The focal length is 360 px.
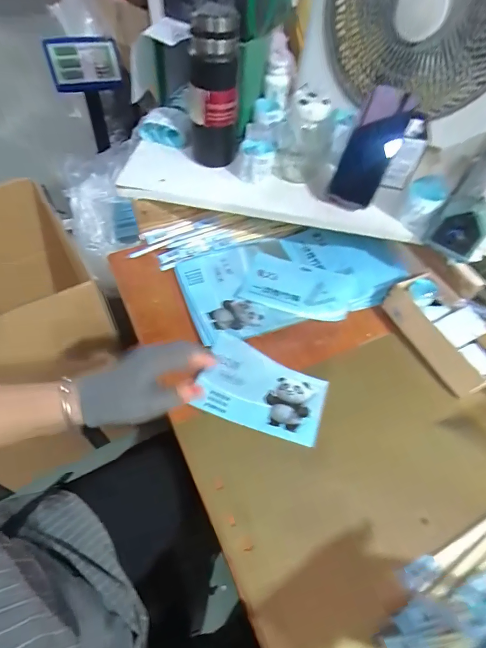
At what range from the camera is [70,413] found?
365 mm

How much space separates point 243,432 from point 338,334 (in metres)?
0.23

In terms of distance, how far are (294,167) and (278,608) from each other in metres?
0.70

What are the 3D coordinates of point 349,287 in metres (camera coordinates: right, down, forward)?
(0.195, -0.064, 0.668)

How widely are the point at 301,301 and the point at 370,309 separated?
12.7 cm

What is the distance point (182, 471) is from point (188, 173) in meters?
0.54

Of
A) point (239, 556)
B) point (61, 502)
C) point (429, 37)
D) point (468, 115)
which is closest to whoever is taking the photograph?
point (239, 556)

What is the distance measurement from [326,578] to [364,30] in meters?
0.88

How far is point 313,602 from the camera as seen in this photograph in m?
0.39

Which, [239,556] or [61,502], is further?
[61,502]

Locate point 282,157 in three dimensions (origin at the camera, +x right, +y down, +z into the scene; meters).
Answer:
(0.074, -0.308, 0.695)

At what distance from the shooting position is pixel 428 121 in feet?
2.19

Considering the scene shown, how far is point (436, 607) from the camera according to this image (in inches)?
15.65

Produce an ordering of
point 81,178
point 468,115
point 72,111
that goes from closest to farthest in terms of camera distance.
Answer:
point 468,115, point 81,178, point 72,111

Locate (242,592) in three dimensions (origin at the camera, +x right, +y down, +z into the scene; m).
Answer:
(-0.001, 0.323, 0.402)

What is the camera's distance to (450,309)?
59.9 cm

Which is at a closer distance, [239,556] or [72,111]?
[239,556]

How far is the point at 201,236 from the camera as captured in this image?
28.53 inches

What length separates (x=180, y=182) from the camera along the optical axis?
0.69 m

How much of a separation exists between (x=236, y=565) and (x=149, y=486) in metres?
0.20

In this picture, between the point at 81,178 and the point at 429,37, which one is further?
the point at 81,178

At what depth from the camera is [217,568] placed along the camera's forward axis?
2.761 ft

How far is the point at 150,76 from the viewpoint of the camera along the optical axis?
72.5 centimetres
